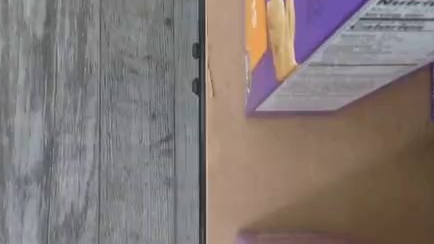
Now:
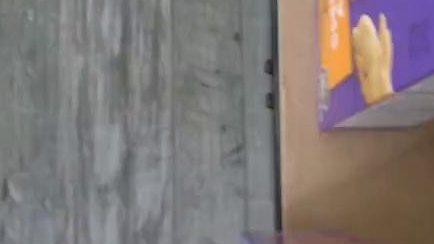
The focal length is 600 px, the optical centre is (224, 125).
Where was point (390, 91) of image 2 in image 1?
[294, 63]
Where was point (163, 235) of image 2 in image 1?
[87, 228]
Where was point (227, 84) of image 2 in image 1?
[157, 71]
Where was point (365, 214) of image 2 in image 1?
[291, 203]
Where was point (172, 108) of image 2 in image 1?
[99, 95]
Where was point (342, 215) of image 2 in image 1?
[268, 204]
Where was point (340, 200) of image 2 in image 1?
[266, 189]
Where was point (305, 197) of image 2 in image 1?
[230, 186]
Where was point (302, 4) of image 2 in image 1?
out of view
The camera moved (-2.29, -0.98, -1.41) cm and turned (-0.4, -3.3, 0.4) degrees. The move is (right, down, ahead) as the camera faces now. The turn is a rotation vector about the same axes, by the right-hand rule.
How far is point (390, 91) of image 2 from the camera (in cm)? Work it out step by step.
Same point in image 1: (294, 63)
Lens distortion: small
Corrected for the turn = (294, 63) rotated by (0.4, 3.3, -0.4) degrees = (329, 58)
Disparity in x = 329 − 390 = -61 px
Pixels from centre = 329 − 224 = 105 px
Depth = (focal length × move right − pixels from centre × move ahead) ÷ disparity = (600 × (-2.29) − 105 × (-1.41)) ÷ (-61) = (-1374 − (-148.05)) ÷ (-61) = -1225.95 ÷ (-61) = 20.1 cm
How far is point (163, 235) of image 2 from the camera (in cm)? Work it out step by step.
Same point in image 1: (87, 228)
Lens distortion: small
Corrected for the turn = (87, 228) rotated by (0.4, 3.3, -0.4) degrees = (124, 223)
Disparity in x = 124 − 163 = -39 px
Pixels from centre = 124 − 224 = -100 px
Depth = (focal length × move right − pixels from centre × move ahead) ÷ disparity = (600 × (-2.29) − (-100) × (-1.41)) ÷ (-39) = (-1374 − 141) ÷ (-39) = -1515 ÷ (-39) = 38.8 cm
